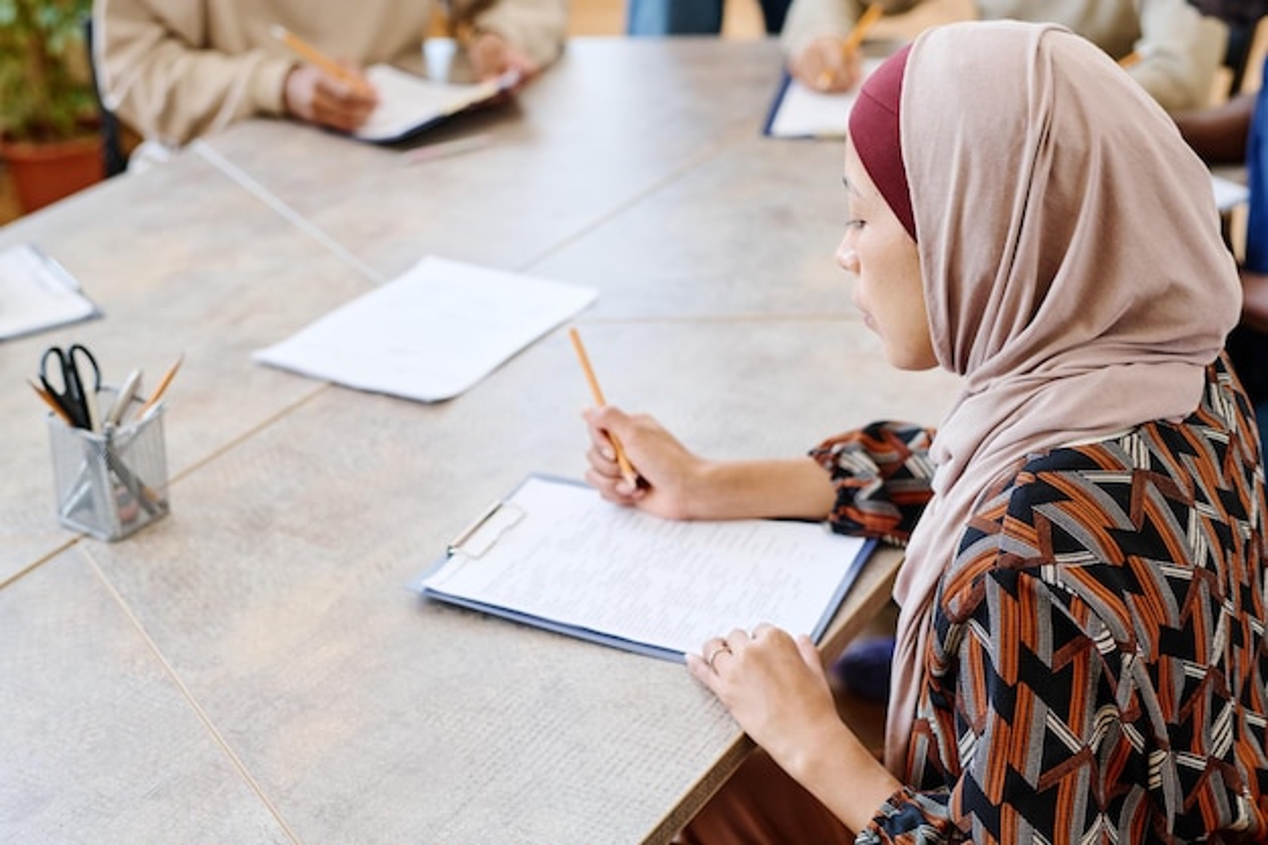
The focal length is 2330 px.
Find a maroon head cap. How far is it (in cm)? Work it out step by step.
Pixel: (884, 134)
Edges: (878, 67), (912, 238)
Size in the image = √((912 - 878)² + (238 - 67)²) = 174 px
Real size ≈ 10.6 cm
Depth = focal length × real size / size in the image = 2330 × 10.6 / 174 = 141.9 cm
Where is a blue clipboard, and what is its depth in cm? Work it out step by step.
Pixel: (568, 629)
Edges: (414, 580), (839, 608)
Size in the image = √((839 - 414)² + (608 - 580)²) = 426 px
Real size ≈ 29.9 cm
Depth = focal length × real size / size in the image = 2330 × 29.9 / 426 = 163.5 cm
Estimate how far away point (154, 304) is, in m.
1.977
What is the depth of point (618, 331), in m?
1.914
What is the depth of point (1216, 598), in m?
1.386
